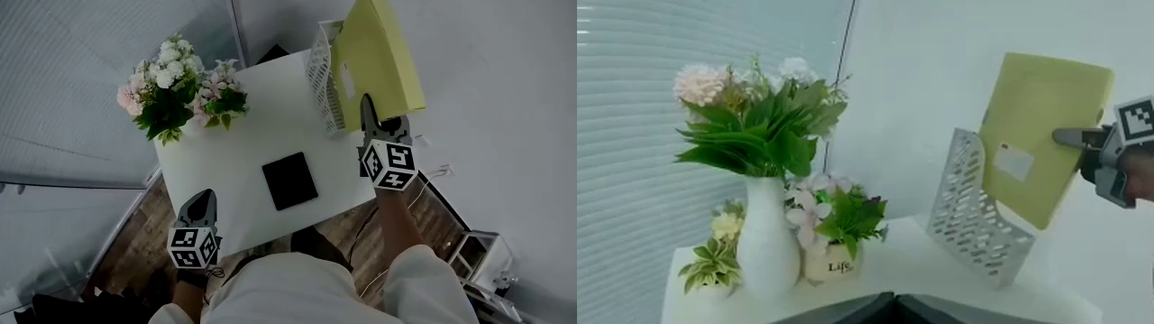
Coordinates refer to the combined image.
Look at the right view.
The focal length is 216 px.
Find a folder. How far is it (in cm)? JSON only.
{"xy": [1039, 152], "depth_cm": 37.8}
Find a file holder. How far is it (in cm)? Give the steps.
Location: (980, 213)
Edges: (943, 167), (1006, 285)
Span in pixels = √((1006 − 943)² + (285 − 167)²) = 134 px
Physical span ≈ 32.7 cm
Depth = focal length × physical span ÷ span in pixels = 216 × 32.7 ÷ 134 = 52.7 cm
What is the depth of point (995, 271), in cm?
44.8
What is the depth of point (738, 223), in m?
0.34
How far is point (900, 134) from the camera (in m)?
0.98
